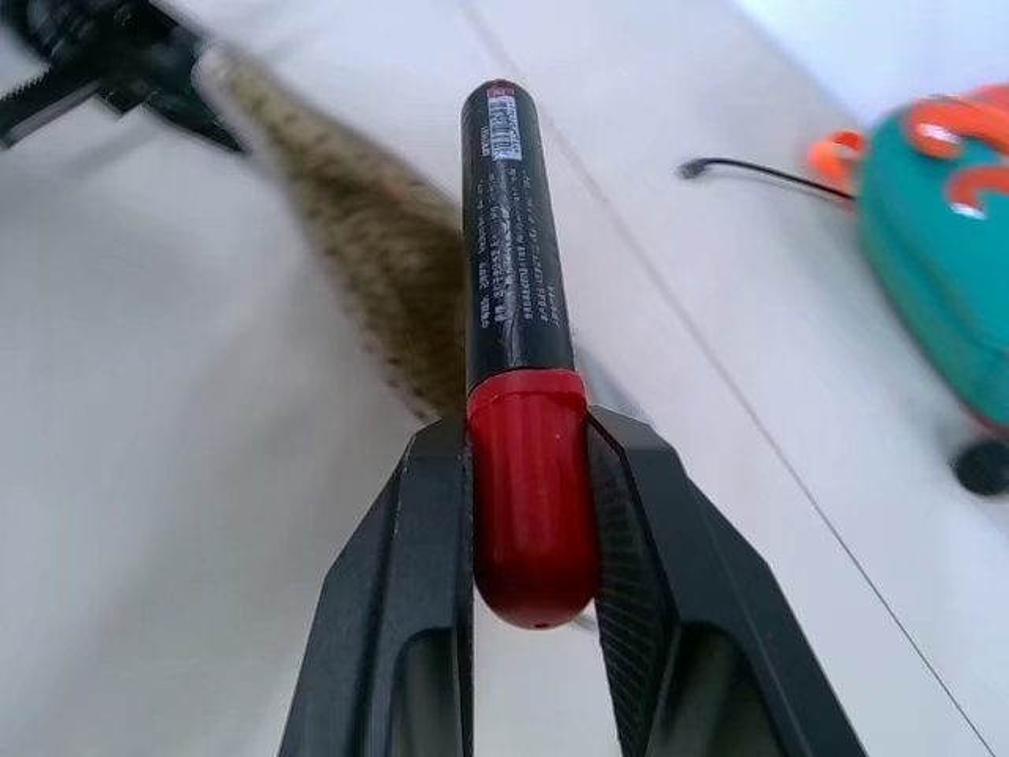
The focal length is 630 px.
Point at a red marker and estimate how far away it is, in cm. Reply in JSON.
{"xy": [533, 521], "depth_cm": 8.2}
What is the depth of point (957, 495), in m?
0.32
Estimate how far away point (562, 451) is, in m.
0.09
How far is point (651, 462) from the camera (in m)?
0.08
